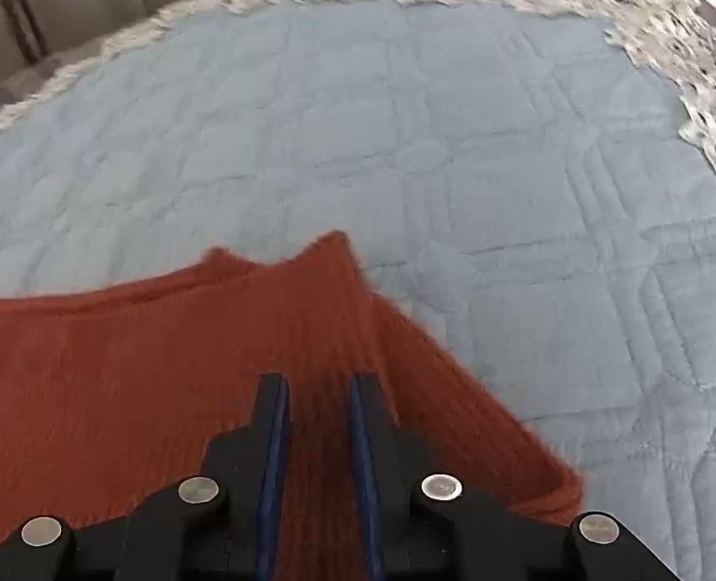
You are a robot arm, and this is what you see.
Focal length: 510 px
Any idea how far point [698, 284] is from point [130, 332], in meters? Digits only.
0.190
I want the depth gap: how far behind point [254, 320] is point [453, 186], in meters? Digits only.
0.035
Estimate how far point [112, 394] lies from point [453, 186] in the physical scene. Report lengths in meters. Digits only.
0.141
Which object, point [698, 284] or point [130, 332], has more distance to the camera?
point [130, 332]
